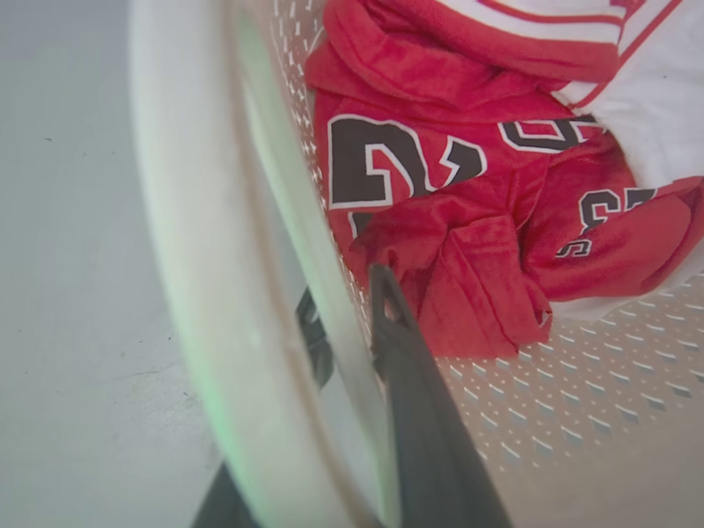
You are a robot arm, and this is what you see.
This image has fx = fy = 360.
The point at 603,150 appears at a camera distance of 7.4 in.
Looking through the camera, the point at 635,122 is about 6.8 in away.
The actual distance between the point at 498,338 and the point at 603,150 is close to 4.7 in.
The point at 498,338 appears at a camera distance of 8.3 in.
The vector from the point at 469,145 to the point at 539,142 has a length of 1.5 in.
The depth of the point at 469,145 is 8.0 in.
